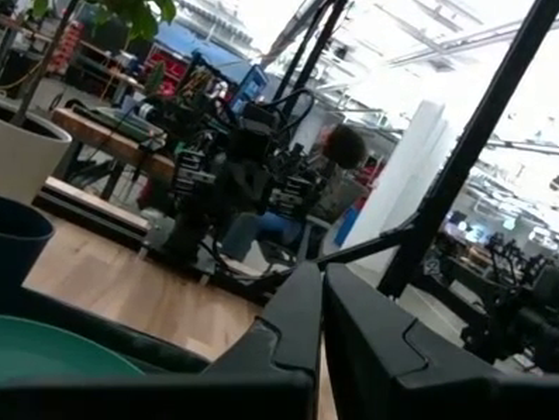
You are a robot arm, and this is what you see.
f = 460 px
Input: Work out how far the surface at (225, 157) is from the camera's viewpoint. A rough figure will do. Tell me briefly.
Output: 0.7 m or so.
Input: Is it the surface at (210, 4) or the surface at (144, 19) that's closer to the camera? Tell me briefly.
Output: The surface at (144, 19) is nearer.
Input: Which is the closer of the two, the surface at (273, 48) or the surface at (166, 124)? Tell me briefly.
Output: The closer one is the surface at (166, 124).
Input: Is the surface at (259, 14) more remote from the camera than the surface at (520, 348)? (yes/no)
Output: Yes.
Input: Find the real distance, not the image one, between the surface at (166, 124) and the surface at (210, 4). A rough figure will do. Tell me briefly.
Output: Estimated: 3.7 m.
